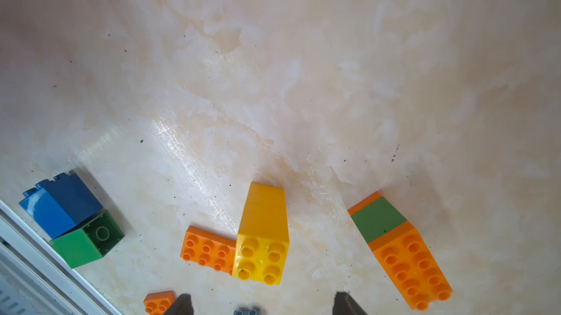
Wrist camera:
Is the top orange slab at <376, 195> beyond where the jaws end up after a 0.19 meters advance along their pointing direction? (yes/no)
No

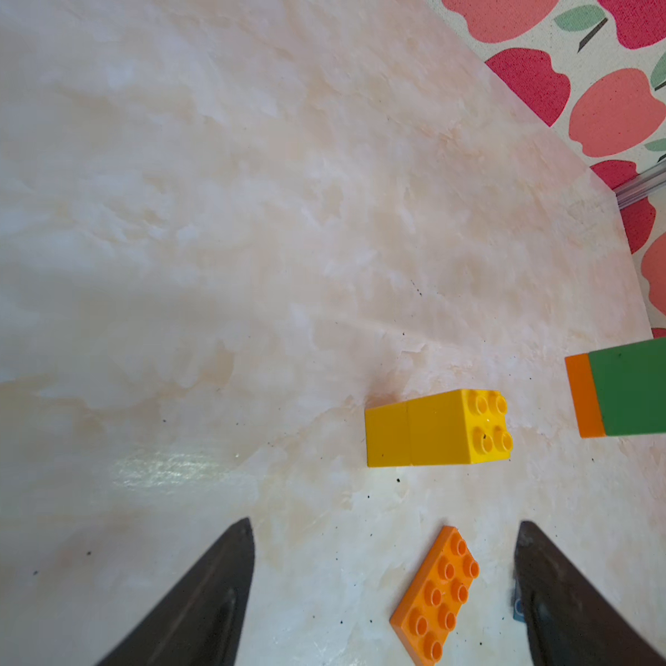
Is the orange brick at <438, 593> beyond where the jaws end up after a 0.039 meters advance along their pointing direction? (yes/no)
Yes

